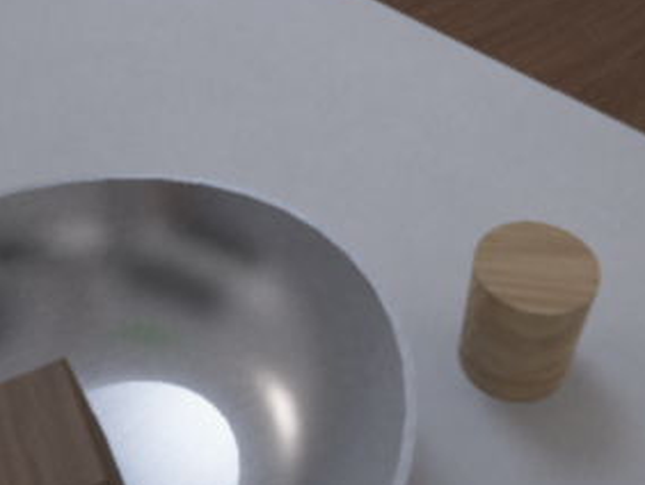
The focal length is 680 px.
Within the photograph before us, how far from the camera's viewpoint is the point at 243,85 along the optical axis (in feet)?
1.259

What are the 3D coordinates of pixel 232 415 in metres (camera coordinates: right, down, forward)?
(-0.028, 0.057, 0.231)

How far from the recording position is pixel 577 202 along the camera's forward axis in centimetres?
30.7

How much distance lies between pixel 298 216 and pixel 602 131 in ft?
0.671

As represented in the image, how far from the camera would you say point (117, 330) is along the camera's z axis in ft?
0.827

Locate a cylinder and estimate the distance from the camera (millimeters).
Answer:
(524, 309), 198 millimeters

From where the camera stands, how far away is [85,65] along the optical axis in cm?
40.0

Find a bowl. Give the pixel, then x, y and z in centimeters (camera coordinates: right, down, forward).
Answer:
(190, 399), at (-4.2, 5.3, 23.7)

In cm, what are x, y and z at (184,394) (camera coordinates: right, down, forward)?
(-4.5, 5.2, 23.9)

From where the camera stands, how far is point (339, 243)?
21.8 centimetres

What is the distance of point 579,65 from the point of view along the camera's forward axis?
1803 mm

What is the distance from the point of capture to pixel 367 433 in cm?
19.3

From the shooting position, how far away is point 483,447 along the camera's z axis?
0.221 m
